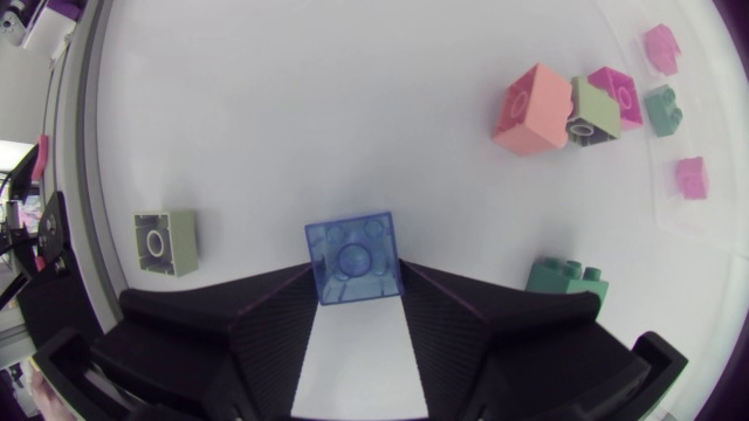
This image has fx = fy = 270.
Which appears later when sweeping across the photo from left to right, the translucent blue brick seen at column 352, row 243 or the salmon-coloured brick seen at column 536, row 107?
The salmon-coloured brick.
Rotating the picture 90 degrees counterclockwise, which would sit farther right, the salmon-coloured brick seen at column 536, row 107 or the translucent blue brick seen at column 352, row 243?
The translucent blue brick.
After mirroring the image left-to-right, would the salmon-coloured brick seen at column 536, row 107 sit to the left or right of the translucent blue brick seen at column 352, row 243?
Left.
